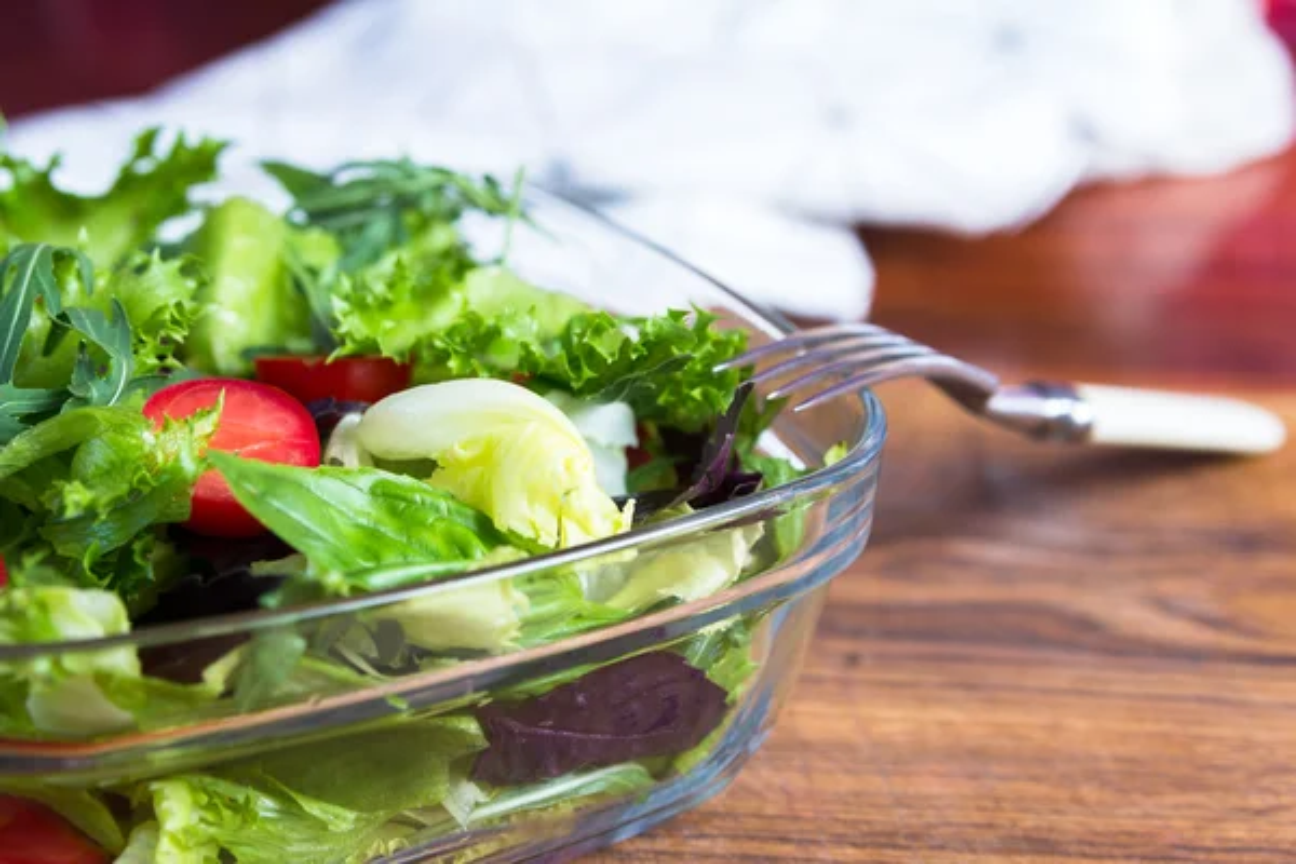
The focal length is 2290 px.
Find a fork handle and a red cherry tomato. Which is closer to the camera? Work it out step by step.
Fork handle: pixel (1137, 417), depth ~ 60.7 cm
Red cherry tomato: pixel (243, 437), depth ~ 43.2 cm
Comparison: 43.2 < 60.7
Closer: red cherry tomato
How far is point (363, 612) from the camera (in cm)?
36.5
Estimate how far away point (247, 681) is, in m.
0.365
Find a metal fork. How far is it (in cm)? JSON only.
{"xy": [1007, 402], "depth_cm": 58.7}
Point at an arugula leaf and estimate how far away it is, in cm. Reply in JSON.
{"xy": [359, 519], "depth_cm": 39.7}
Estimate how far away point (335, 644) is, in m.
0.369
